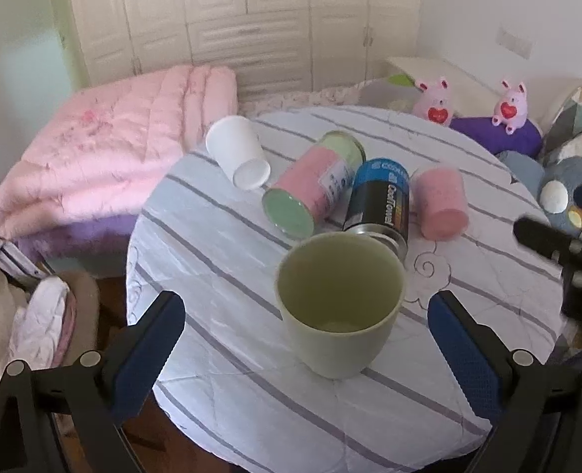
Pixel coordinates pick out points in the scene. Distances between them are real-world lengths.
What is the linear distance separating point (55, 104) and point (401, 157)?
3.480 m

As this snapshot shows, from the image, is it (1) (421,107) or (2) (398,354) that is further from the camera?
(1) (421,107)

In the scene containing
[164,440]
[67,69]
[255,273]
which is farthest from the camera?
[67,69]

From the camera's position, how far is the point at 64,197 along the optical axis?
79.8 centimetres

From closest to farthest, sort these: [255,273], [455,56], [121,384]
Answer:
[121,384] → [255,273] → [455,56]

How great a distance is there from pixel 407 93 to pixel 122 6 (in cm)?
178.4

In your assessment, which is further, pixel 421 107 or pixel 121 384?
pixel 421 107

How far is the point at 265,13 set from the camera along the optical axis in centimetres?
153.0

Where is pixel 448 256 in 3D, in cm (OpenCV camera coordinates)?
(16.8, 2.5, 29.8)

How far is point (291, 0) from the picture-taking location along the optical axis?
1.484 metres

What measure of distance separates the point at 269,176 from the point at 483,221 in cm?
28.5

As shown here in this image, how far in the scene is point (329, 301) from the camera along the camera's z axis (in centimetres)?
24.4

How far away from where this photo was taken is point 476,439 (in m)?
0.172

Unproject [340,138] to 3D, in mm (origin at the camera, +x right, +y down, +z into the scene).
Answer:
(59, -117, 352)

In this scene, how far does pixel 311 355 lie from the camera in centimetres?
19.3

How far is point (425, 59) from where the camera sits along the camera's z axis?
152.4 cm

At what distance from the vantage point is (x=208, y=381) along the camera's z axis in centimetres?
22.9

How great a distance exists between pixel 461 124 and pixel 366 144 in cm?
52.6

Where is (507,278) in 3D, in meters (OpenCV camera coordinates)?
(0.229, 0.051, 0.268)

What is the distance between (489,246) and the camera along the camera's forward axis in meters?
0.299

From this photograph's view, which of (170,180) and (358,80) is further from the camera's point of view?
(358,80)

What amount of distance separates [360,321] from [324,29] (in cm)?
198.7

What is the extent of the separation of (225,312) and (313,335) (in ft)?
0.450
